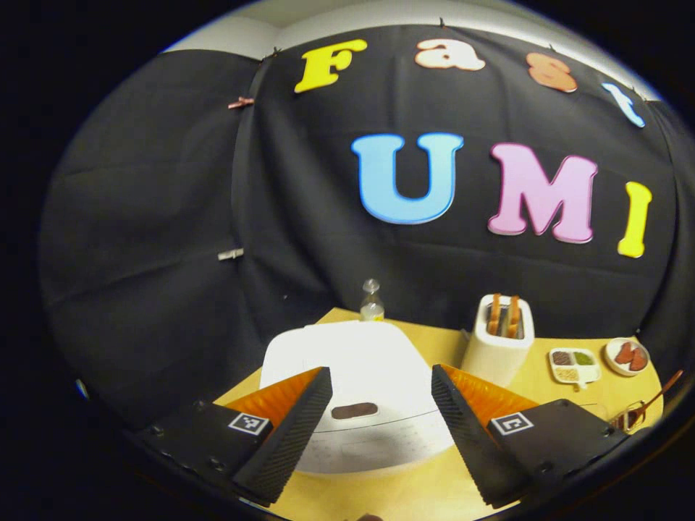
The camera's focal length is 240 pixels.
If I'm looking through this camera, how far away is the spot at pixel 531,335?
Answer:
31.7 centimetres
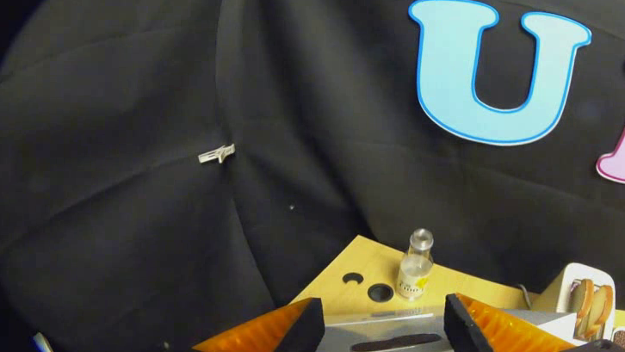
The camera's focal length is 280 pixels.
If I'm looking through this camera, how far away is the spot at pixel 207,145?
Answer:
72.1 centimetres
